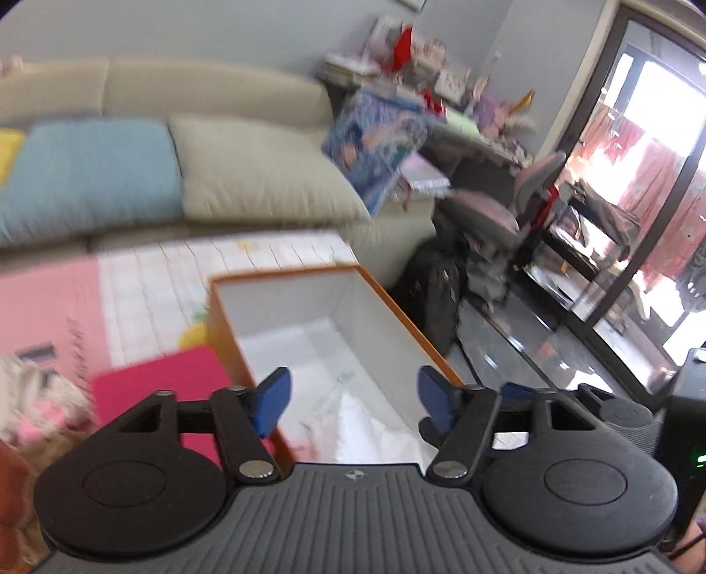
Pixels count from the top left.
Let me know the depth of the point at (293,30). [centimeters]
approximately 109.9 centimeters
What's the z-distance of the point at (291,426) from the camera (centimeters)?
approximately 35.9 centimeters
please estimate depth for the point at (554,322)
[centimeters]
approximately 175.8 centimeters
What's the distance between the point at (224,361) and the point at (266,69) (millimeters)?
approximately 1403 millimeters
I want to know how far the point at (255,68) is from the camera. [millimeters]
approximately 1143 millimeters
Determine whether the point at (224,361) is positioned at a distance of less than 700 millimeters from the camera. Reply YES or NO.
YES
